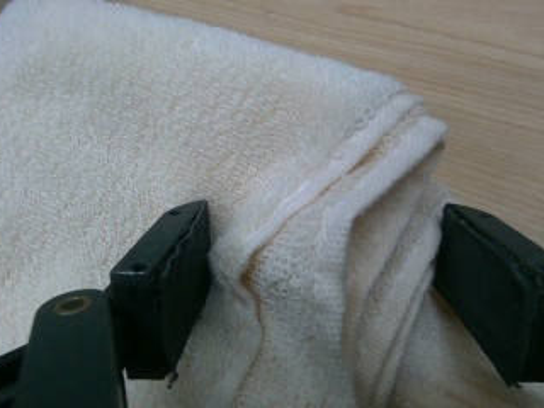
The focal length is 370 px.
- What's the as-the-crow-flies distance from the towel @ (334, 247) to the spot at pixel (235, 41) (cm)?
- ~6.5 cm.
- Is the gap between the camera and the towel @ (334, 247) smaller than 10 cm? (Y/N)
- Y.
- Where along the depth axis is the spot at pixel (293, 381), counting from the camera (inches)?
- ~2.9 in.
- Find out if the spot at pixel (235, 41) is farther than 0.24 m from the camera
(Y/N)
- N.
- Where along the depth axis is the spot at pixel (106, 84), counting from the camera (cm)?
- ~10.3 cm.
